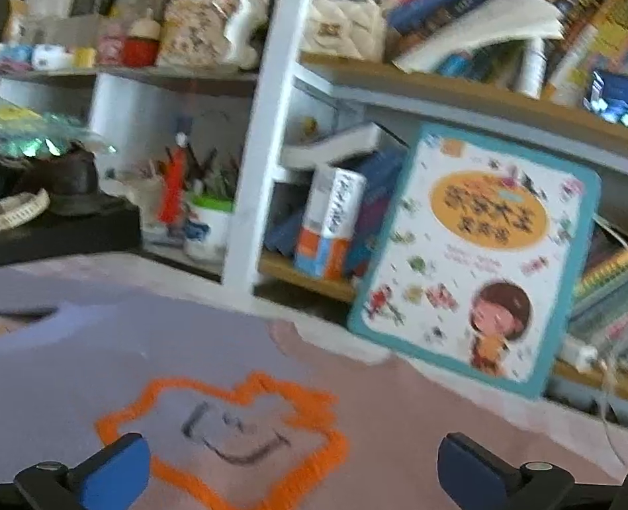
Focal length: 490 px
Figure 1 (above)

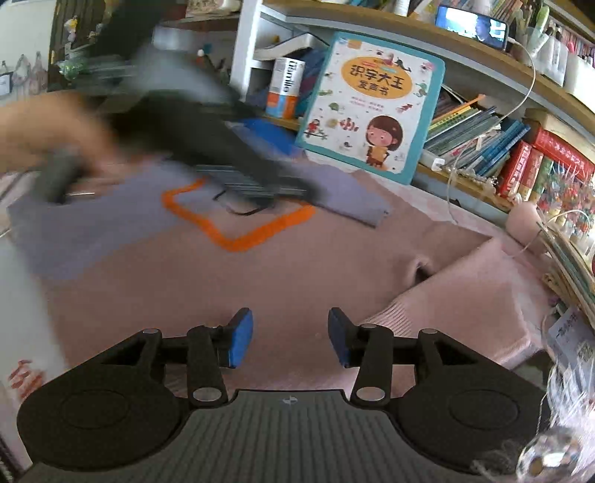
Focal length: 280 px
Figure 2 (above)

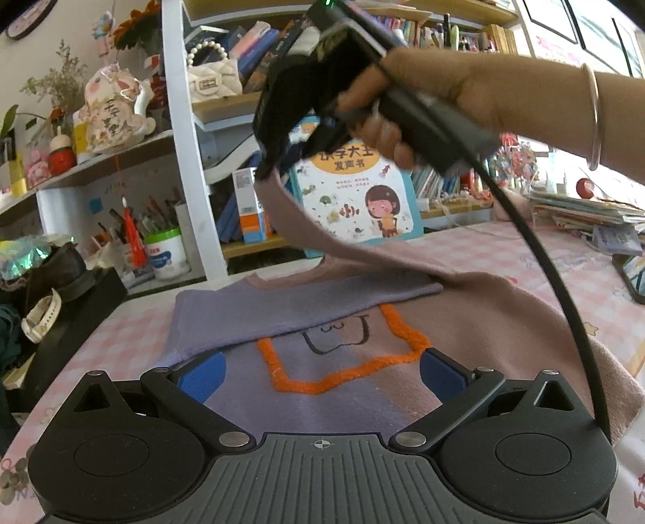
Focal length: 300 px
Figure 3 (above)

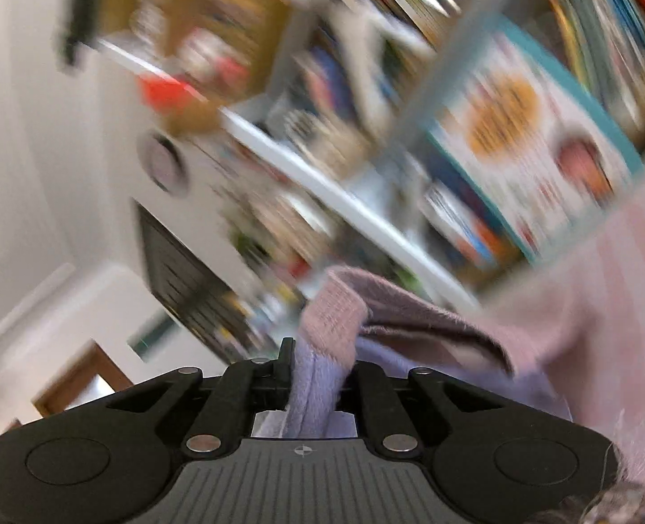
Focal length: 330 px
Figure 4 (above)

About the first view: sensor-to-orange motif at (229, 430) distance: 30 cm.
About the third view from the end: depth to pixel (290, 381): 14 cm.
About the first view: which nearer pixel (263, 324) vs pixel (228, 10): Pixel (263, 324).
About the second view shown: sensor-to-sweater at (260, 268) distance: 21 cm.
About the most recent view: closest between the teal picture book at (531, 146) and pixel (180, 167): The teal picture book at (531, 146).
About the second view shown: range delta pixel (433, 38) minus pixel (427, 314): 20 cm.
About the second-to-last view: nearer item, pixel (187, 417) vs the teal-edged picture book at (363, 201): Pixel (187, 417).
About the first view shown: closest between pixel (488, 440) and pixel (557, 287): Pixel (488, 440).
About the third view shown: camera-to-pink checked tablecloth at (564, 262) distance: 35 cm.
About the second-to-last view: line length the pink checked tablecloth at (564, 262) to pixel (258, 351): 44 cm.
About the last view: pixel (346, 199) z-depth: 62 cm.
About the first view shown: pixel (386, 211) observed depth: 67 cm.
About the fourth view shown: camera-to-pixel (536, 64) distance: 32 cm.
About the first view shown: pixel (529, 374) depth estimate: 51 cm.
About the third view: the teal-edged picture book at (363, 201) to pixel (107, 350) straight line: 51 cm.
